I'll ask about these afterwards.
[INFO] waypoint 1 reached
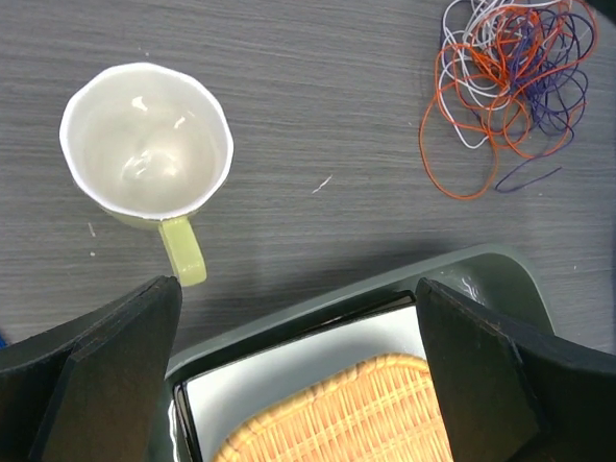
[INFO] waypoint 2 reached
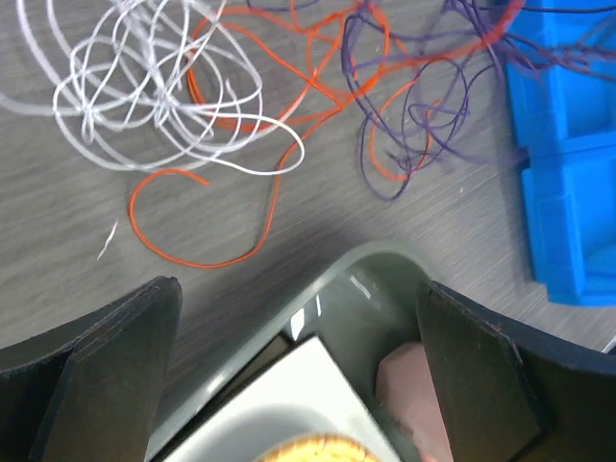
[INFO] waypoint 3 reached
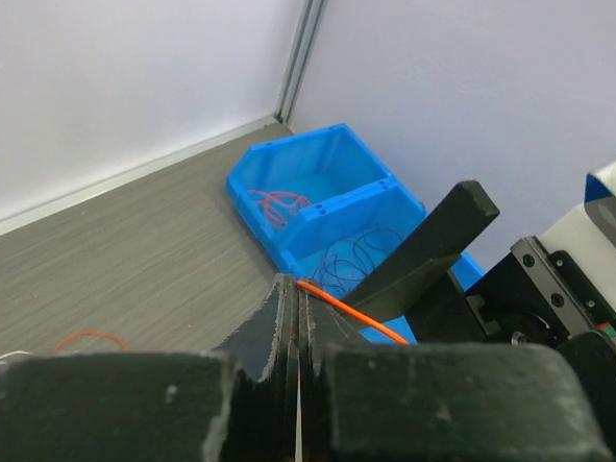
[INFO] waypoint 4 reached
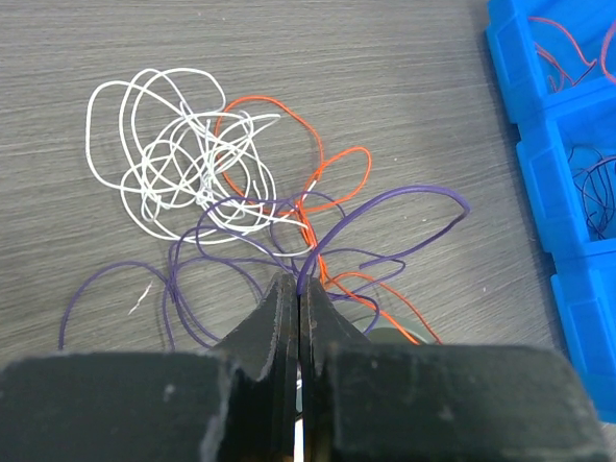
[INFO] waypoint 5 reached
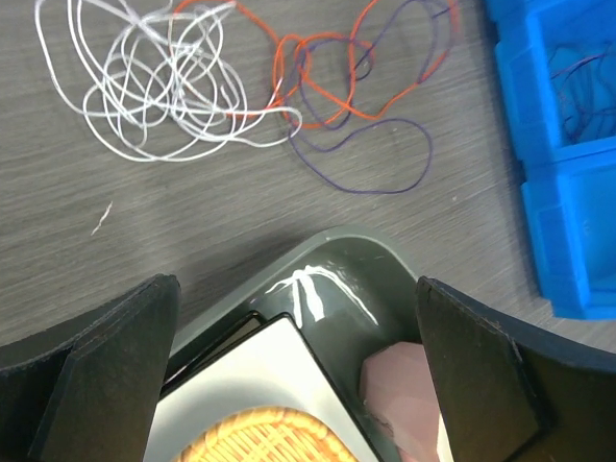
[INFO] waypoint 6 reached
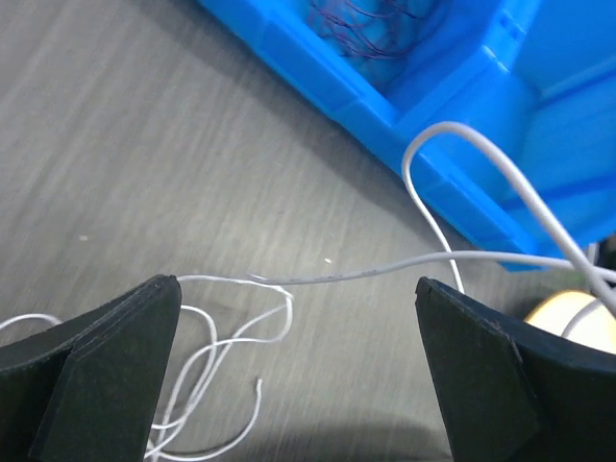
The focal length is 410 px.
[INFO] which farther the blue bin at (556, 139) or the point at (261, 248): The blue bin at (556, 139)
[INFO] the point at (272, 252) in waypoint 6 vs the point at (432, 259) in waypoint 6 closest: The point at (272, 252) in waypoint 6
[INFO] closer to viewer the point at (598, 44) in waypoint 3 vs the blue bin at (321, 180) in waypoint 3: The point at (598, 44) in waypoint 3
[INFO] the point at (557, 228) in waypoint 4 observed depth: 0.410 meters
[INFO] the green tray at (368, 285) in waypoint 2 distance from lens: 0.327 meters
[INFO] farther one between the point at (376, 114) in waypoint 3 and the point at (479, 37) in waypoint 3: The point at (376, 114) in waypoint 3
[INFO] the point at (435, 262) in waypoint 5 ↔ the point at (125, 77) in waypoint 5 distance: 0.298 meters
